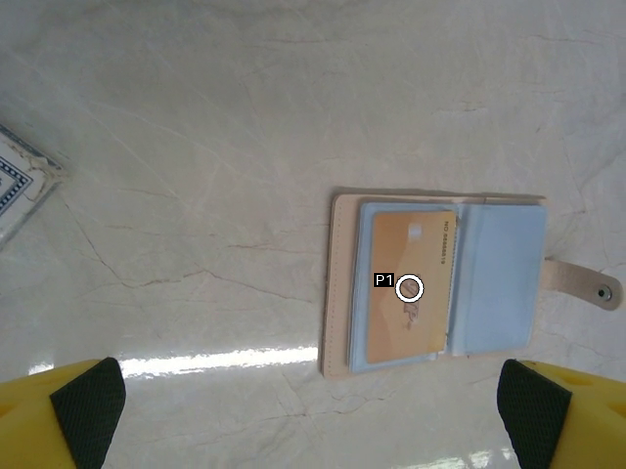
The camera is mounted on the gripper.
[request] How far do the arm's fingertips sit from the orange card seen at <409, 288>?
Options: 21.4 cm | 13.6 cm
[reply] 13.6 cm
